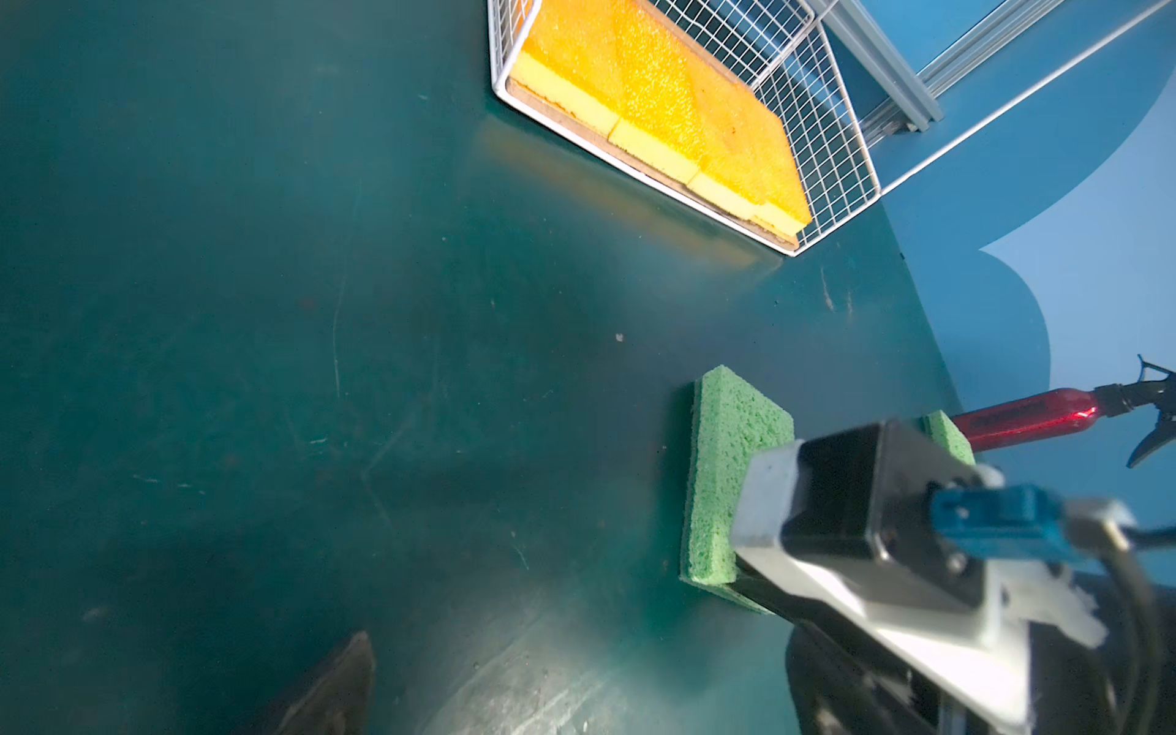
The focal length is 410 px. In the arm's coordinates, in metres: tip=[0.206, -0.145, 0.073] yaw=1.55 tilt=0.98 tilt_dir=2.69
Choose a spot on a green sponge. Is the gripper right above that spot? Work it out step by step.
Green sponge: pixel (741, 424)
Where the gripper would land: (472, 629)
Offset right in the picture ≈ 0.136 m
Offset up in the picture ≈ 0.090 m
Picture right, in the arm's axes = (cos(yaw), sin(yaw)) = (cos(1.55), sin(1.55)) = (0.021, 1.000)
Picture up, in the arm's axes = (-sin(yaw), cos(yaw)) = (-1.000, 0.021)
Move = offset right · picture right + offset up · picture up = 0.136 · (0.021, 1.000) + 0.090 · (-1.000, 0.021) = (-0.087, 0.138) m
New position = tip + move = (0.206, -0.145) + (-0.087, 0.138) = (0.119, -0.007) m
Distance to move = √((-0.087)² + 0.138²) = 0.163 m
Lined up (within 0.02 m)? 0.163 ≥ 0.02, so no
